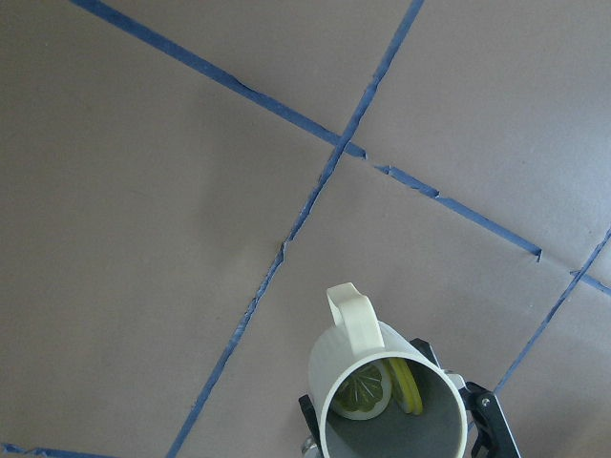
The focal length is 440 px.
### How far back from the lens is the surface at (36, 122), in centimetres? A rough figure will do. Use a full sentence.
The surface at (36, 122) sits 33 cm from the camera.

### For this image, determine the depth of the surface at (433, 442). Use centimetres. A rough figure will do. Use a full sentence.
From the viewpoint of this photo, the surface at (433, 442) is 28 cm away.

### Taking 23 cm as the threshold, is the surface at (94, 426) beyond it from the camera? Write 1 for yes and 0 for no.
1

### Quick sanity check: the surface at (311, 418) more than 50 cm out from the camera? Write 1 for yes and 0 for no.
0

